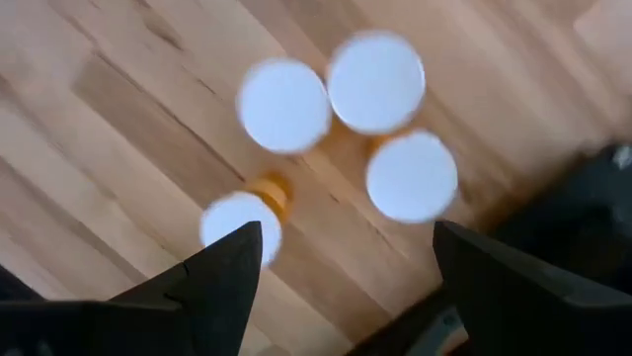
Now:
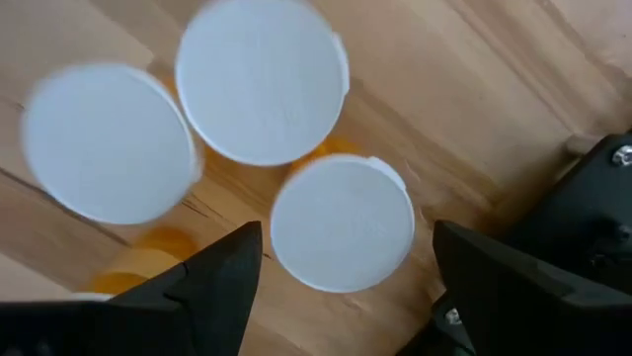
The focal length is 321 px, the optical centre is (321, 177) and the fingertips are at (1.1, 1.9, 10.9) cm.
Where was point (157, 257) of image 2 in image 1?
[271, 189]
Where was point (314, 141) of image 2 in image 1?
[396, 124]
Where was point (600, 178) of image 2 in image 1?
[602, 176]
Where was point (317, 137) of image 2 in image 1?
[398, 122]
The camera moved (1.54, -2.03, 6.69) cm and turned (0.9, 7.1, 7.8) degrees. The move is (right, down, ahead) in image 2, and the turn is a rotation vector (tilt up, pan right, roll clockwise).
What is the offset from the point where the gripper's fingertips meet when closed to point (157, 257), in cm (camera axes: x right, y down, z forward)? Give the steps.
Match in image 1: (271, 189)
Lens distortion: small
With the camera's turn undone = (271, 189) rotated by (-0.9, -7.1, -7.8) degrees = (232, 204)
Shift in x = 232 - 157 = 75 px
Pixels from centre = 232 - 321 = -89 px
Depth = (focal length × move right - pixels from centre × move ahead) / shift = (321 × 1.54 - (-89) × 6.69) / 75 = (494.34 - (-595.41)) / 75 = 1089.75 / 75 = 14.5 cm
Right of the camera = (x - centre x) × depth / focal length = (157 - 321) × 14.5 / 321 = -7.4 cm
Down from the camera = (y - centre y) × depth / focal length = (257 - 177) × 14.5 / 321 = 3.6 cm
From the fingertips = (right, down, depth) - fingertips = (-7.4, 3.6, 14.5) - (1.1, 1.9, 10.9) = (-8.5, 1.7, 3.6) cm
Is that point where the fingertips would close? no
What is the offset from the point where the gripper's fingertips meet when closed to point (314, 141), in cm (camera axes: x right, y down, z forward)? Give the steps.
Match in image 1: (396, 124)
Lens distortion: small
With the camera's turn undone = (396, 124) rotated by (-0.9, -7.1, -7.8) degrees = (348, 123)
Shift in x = 348 - 314 = 34 px
Pixels from centre = 348 - 321 = 27 px
Depth = (focal length × move right - pixels from centre × move ahead) / shift = (321 × 1.54 - 27 × 6.69) / 34 = (494.34 - 180.63) / 34 = 313.71 / 34 = 9.2 cm
Right of the camera = (x - centre x) × depth / focal length = (314 - 321) × 9.2 / 321 = -0.2 cm
Down from the camera = (y - centre y) × depth / focal length = (141 - 177) × 9.2 / 321 = -1.0 cm
From the fingertips = (right, down, depth) - fingertips = (-0.2, -1.0, 9.2) - (1.1, 1.9, 10.9) = (-1.3, -2.9, -1.7) cm
Is that point where the fingertips would close? no
